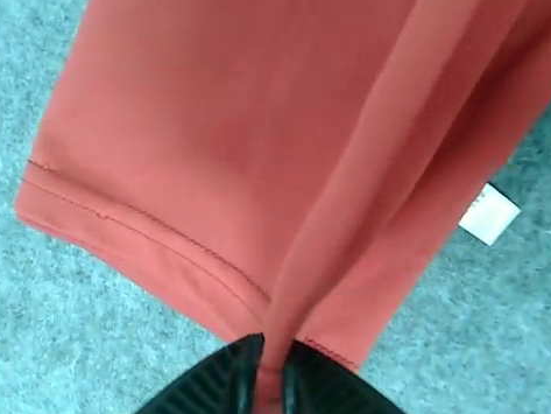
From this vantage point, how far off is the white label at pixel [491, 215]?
16.2 cm
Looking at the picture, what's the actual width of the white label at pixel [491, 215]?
1.3 cm
